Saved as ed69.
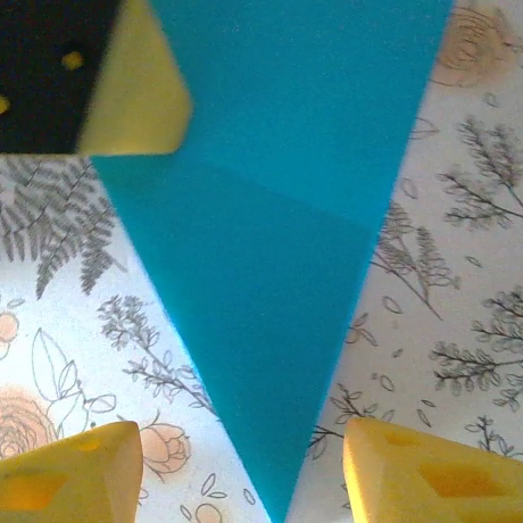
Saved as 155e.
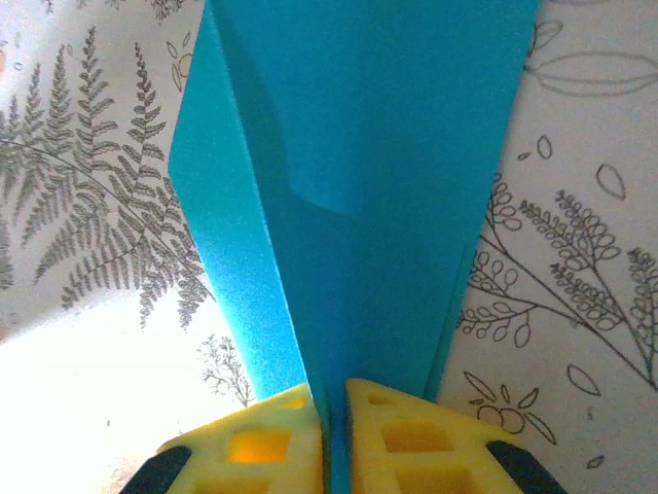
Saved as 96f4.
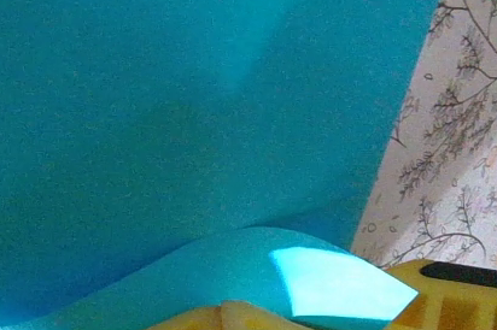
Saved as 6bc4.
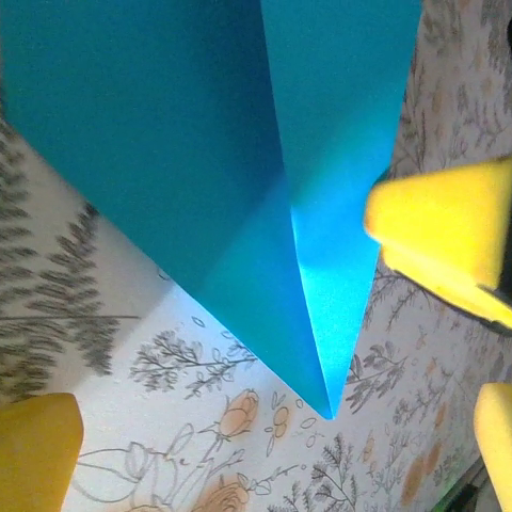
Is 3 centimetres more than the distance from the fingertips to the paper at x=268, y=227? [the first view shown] nope
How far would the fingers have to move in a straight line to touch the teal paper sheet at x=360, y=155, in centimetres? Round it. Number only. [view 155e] 6
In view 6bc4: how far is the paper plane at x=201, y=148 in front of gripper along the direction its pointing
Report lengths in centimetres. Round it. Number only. 4
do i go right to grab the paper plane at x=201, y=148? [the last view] nope
